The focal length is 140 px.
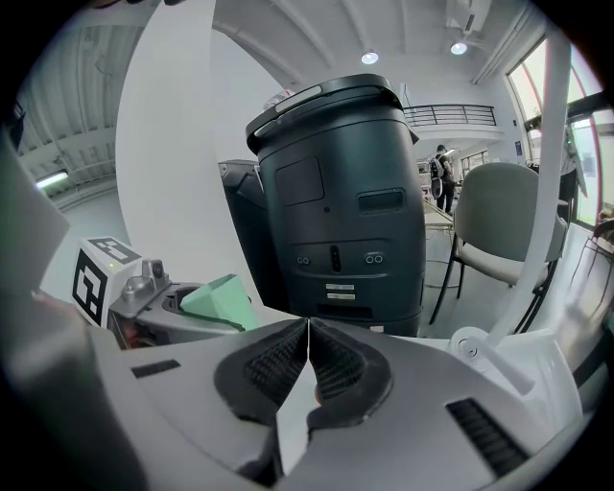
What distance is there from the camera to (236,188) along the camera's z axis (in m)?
0.64

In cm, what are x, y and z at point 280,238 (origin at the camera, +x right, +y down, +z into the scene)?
(-10.2, -2.6, 51.6)

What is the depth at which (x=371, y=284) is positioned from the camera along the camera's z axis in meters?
0.42

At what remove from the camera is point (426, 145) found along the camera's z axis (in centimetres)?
366.7

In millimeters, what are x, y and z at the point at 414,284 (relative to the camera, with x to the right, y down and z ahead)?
(338, 124, 395)

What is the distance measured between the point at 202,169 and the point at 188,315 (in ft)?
1.10

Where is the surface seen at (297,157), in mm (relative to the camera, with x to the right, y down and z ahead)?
(-32, -255, 381)

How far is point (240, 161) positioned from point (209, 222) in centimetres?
57.3

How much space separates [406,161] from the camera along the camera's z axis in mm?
300

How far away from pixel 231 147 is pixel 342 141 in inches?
28.72

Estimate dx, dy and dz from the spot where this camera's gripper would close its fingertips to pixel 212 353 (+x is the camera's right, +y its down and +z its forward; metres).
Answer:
(-0.035, -0.006, -0.059)

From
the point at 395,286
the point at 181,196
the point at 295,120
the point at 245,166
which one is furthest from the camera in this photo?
the point at 245,166

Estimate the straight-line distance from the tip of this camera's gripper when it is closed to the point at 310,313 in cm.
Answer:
51.6

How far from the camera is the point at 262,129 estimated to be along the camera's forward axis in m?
0.40

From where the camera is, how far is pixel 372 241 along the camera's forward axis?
381mm

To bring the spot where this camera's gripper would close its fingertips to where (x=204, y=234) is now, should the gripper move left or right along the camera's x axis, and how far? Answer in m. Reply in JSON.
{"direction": "left", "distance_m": 0.234}

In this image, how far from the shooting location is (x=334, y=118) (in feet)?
1.01

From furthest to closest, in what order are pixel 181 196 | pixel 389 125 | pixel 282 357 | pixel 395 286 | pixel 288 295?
pixel 288 295 → pixel 395 286 → pixel 389 125 → pixel 181 196 → pixel 282 357

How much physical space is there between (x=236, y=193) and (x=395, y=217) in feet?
2.25

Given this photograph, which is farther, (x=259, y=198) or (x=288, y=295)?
(x=259, y=198)

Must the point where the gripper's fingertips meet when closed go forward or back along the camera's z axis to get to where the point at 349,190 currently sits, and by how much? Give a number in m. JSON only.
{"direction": "forward", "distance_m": 0.252}

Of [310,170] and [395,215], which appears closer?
[395,215]

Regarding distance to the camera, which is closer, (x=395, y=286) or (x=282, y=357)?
(x=282, y=357)

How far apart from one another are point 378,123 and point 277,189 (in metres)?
0.35

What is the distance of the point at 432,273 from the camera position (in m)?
1.01

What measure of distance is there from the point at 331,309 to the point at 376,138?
561 millimetres

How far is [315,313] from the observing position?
557mm
